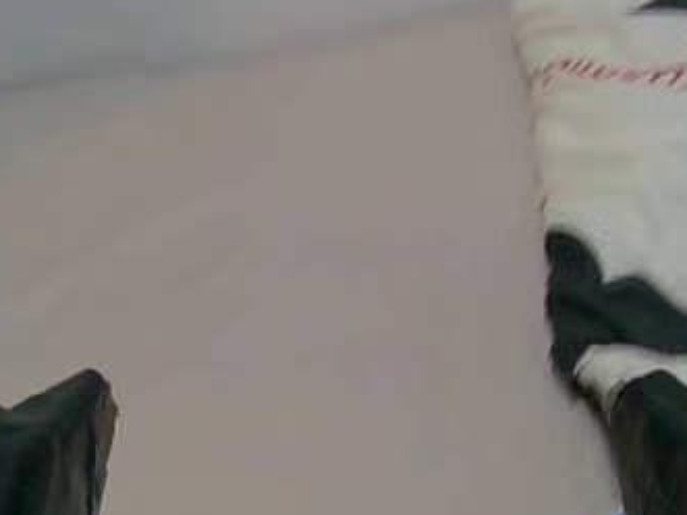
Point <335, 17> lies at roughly 97.0 cm from the camera.
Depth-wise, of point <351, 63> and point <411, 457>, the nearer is point <411, 457>.
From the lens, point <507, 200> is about 64.3 cm away.
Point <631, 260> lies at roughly 48.6 cm from the camera.
